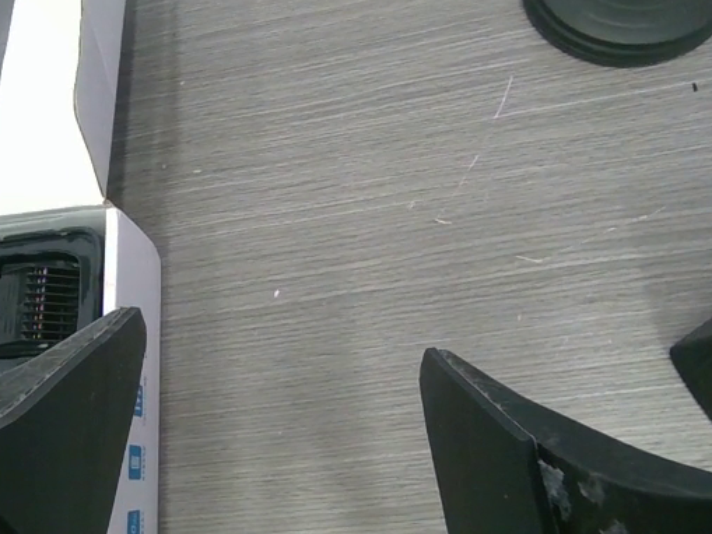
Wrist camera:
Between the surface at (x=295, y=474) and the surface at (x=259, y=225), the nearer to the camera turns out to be the surface at (x=295, y=474).
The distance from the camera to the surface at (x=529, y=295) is 31.4 centimeters.
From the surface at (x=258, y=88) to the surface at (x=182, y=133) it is 5.3 centimeters.
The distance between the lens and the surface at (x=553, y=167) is 33.6 centimeters.
